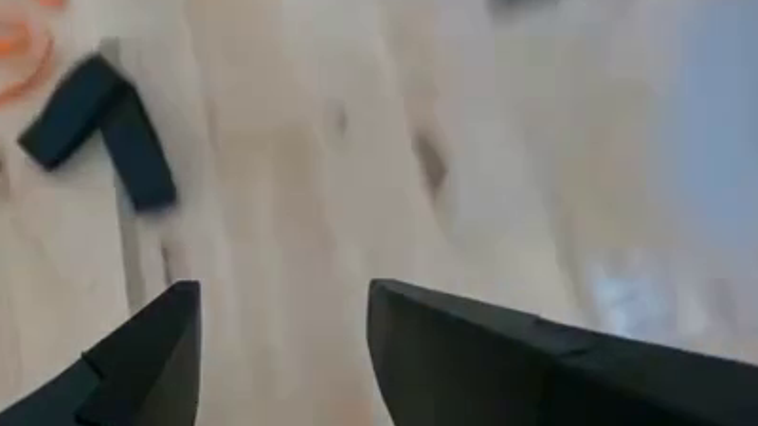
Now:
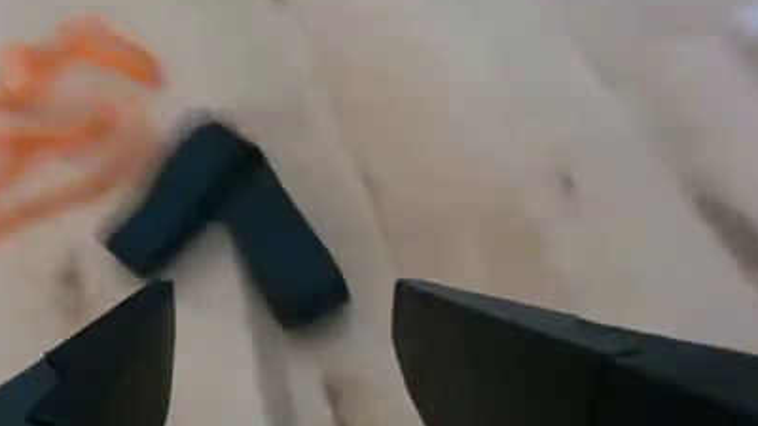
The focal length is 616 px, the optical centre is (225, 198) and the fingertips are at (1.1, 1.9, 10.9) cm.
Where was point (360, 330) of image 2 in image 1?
[187, 213]
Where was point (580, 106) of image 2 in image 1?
[366, 62]
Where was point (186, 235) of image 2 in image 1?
[80, 140]
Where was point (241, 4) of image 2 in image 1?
out of view
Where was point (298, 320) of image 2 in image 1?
[148, 206]
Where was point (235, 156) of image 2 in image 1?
[114, 87]
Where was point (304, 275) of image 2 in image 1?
[150, 179]
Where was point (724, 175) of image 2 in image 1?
[439, 122]
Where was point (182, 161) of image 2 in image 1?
[75, 85]
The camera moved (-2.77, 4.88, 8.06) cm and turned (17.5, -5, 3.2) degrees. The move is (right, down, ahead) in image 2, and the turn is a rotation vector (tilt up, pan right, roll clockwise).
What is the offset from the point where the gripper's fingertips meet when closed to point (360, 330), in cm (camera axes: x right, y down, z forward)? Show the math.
In image 1: (187, 213)
Lens distortion: small
Without the rotation = (187, 213) rotated by (-17.5, 5, -3.2) degrees = (247, 409)
Shift in x = 247 - 360 = -113 px
Pixels from centre = 247 - 225 = 22 px
Depth = (focal length * move right - pixels from centre * move ahead) / shift = (616 * (-2.77) - 22 * 8.06) / (-113) = (-1706.32 - 177.32) / (-113) = -1883.64 / (-113) = 16.7 cm
Right of the camera = (x - centre x) * depth / focal length = (360 - 225) * 16.7 / 616 = 3.7 cm
Down from the camera = (y - centre y) * depth / focal length = (330 - 198) * 16.7 / 616 = 3.6 cm
Offset = (right, down, depth) - fingertips = (3.7, 3.6, 16.7) - (1.1, 1.9, 10.9) = (2.6, 1.7, 5.8) cm
Between the fingers? no
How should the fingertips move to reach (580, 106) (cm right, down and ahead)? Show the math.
In image 1: (366, 62)
Lens distortion: small
Without the rotation = (366, 62) rotated by (-17.5, 5, -3.2) degrees = (418, 242)
Shift in x = 418 - 580 = -162 px
Pixels from centre = 418 - 225 = 193 px
Depth = (focal length * move right - pixels from centre * move ahead) / shift = (616 * (-2.77) - 193 * 8.06) / (-162) = (-1706.32 - 1555.58) / (-162) = -3261.9 / (-162) = 20.1 cm
Right of the camera ~ 11.7 cm
Down from the camera ~ -3.0 cm
Offset = (right, down, depth) - fingertips = (11.7, -3.0, 20.1) - (1.1, 1.9, 10.9) = (10.6, -4.9, 9.2) cm
Between the fingers? no
